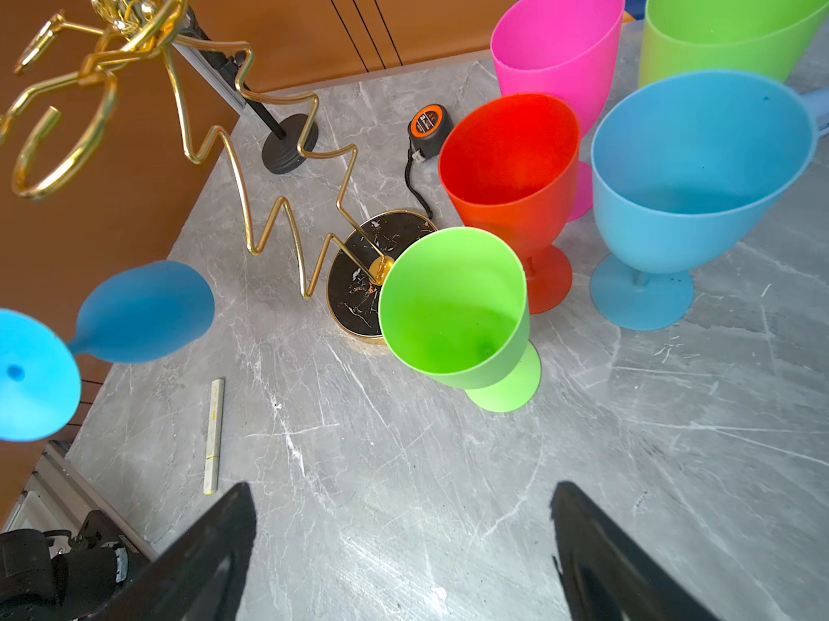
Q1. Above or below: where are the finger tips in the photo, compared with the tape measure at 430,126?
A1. below

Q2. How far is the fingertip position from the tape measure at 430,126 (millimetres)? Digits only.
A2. 430

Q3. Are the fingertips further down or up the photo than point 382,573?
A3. up

